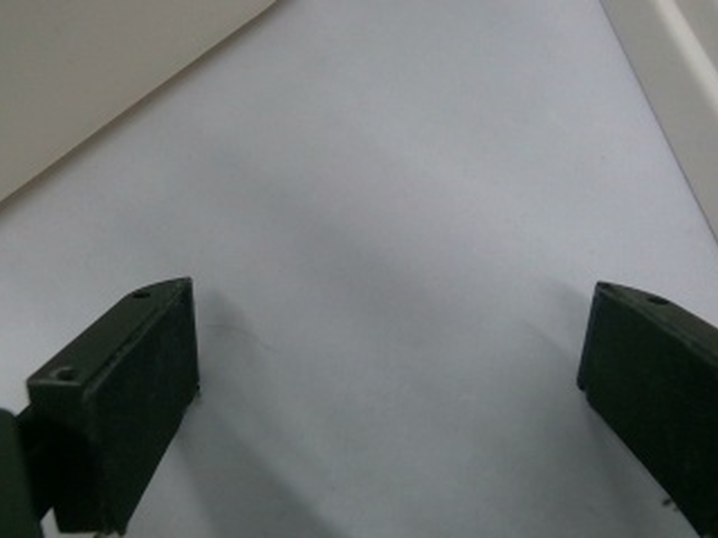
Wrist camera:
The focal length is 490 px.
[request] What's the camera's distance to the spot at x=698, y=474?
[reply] 69 mm
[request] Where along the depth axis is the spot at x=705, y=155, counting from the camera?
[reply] 130 mm
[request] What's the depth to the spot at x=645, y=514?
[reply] 92 mm
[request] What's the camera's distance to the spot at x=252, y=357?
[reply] 112 mm
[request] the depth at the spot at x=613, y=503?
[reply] 99 mm
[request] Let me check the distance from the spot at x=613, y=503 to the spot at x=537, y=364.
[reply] 31 mm
